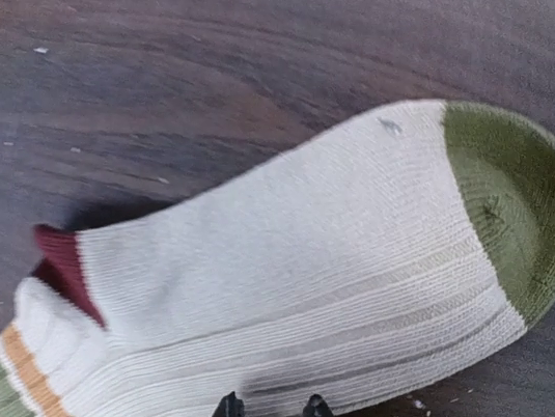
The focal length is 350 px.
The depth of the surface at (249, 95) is 11 cm.
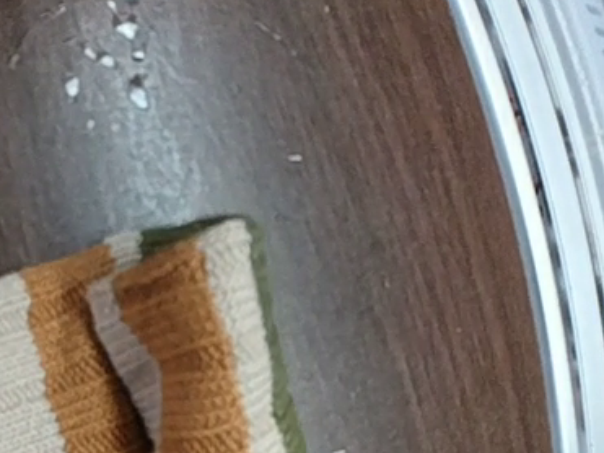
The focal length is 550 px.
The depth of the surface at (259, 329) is 8 cm.
